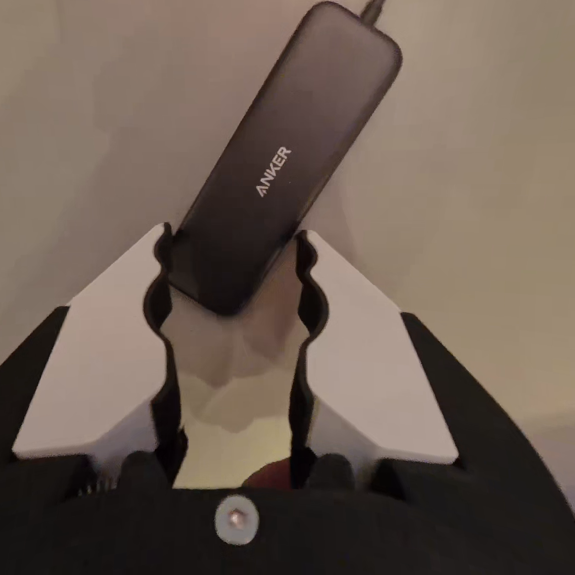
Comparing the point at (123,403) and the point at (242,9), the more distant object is the point at (242,9).
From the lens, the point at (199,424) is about 17.3 cm away.
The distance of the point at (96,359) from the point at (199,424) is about 11.1 cm.
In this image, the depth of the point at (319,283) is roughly 10.4 cm.
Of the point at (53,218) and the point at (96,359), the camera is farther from the point at (53,218).
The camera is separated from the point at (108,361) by 7.4 cm.
